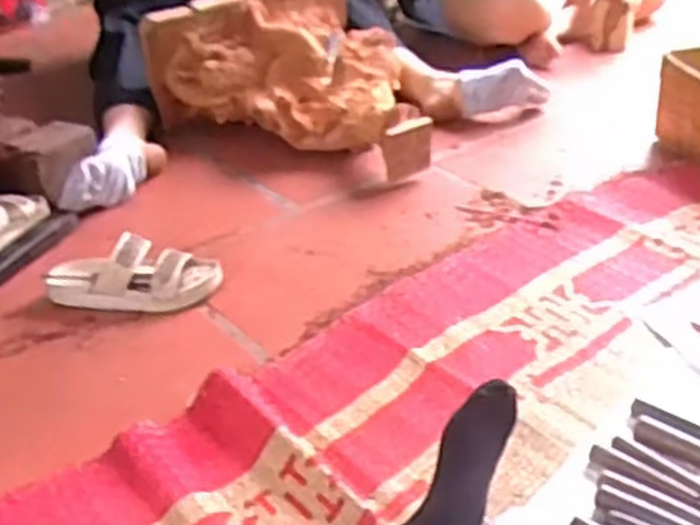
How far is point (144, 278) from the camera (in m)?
1.143
